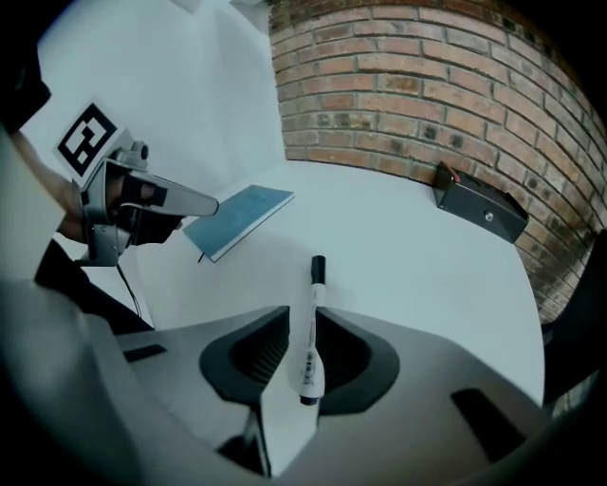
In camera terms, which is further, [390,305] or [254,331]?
[390,305]

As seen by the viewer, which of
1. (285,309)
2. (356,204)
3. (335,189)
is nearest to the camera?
(285,309)

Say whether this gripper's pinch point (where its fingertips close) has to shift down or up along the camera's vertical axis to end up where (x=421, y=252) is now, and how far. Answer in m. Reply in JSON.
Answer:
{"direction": "up", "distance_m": 0.033}

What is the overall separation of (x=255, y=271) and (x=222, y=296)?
5.4 centimetres

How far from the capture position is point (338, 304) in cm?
14.2

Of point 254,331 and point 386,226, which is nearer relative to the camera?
point 254,331

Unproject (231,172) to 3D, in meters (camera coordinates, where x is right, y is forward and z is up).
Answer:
(-0.240, 0.430, 0.227)

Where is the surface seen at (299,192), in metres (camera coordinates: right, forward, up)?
(-0.008, 0.328, 0.111)

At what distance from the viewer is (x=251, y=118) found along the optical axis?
38.6cm

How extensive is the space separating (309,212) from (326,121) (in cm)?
36.2

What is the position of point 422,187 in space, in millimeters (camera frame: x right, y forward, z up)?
(337, 320, 145)

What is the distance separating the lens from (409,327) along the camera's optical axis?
113 millimetres

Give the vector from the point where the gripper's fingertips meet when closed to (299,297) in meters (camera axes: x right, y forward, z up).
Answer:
(0.003, 0.047, -0.013)

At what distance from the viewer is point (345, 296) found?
0.485 feet

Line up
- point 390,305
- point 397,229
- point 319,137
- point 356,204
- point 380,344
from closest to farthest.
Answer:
point 380,344, point 390,305, point 397,229, point 356,204, point 319,137

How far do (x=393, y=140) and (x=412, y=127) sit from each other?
0.217 ft

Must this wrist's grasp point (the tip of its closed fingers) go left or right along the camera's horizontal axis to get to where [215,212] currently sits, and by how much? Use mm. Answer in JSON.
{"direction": "left", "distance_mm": 99}

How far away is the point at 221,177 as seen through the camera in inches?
16.05

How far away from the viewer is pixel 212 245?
8.19 inches

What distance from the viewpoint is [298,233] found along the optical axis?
0.23 meters

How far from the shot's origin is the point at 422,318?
116 mm

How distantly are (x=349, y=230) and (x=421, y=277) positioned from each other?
123 millimetres

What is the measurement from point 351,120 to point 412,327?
50.8cm

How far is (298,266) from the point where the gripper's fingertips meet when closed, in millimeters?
79

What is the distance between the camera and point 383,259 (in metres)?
0.17

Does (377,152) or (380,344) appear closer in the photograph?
(380,344)

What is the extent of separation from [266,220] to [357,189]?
0.730ft
